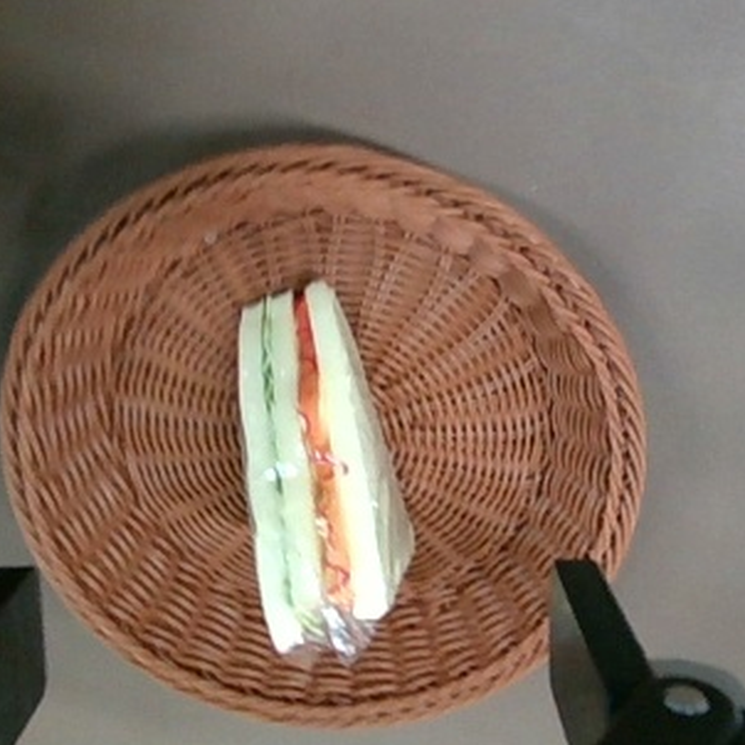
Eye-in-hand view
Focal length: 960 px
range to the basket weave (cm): 46
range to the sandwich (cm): 38
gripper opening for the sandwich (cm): 6
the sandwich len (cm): 16
